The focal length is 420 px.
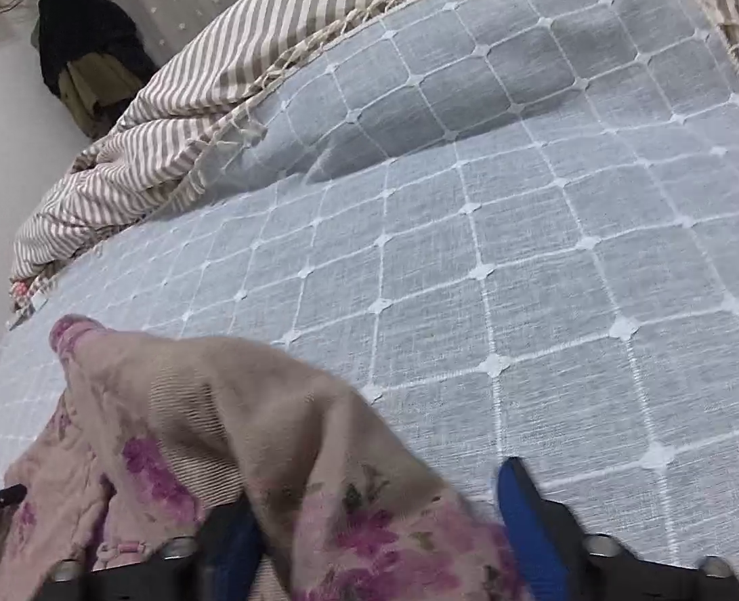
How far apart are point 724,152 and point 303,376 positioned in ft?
1.10

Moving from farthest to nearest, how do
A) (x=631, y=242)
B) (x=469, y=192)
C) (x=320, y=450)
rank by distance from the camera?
(x=469, y=192), (x=631, y=242), (x=320, y=450)

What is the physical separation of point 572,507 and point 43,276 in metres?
1.19

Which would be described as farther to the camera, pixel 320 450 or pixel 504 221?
pixel 504 221

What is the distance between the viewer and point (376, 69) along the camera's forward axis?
373mm

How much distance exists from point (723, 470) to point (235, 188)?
558mm

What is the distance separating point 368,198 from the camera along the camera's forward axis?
1.248 feet

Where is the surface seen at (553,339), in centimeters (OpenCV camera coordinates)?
(9.6, 1.9, 20.5)

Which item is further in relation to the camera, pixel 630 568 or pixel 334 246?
pixel 334 246

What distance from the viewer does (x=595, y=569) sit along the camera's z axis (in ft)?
0.20

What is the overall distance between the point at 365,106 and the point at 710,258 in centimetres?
32.8

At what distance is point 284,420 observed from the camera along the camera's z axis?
103 mm

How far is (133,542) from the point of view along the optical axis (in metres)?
0.20

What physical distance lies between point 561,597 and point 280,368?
0.301 feet

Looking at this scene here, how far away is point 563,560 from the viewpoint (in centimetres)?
6.4

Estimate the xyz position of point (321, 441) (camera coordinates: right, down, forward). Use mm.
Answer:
(-13, 36, 104)

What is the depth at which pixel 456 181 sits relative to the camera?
334mm

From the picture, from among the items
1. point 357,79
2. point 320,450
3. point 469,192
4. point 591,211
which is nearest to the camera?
point 320,450

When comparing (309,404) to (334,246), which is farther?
(334,246)

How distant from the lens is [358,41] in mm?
382

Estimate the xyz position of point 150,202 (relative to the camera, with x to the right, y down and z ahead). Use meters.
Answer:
(-0.374, -0.178, 0.638)

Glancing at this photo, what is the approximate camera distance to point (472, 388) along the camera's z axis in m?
0.21

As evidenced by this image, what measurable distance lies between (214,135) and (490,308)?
1.377 ft
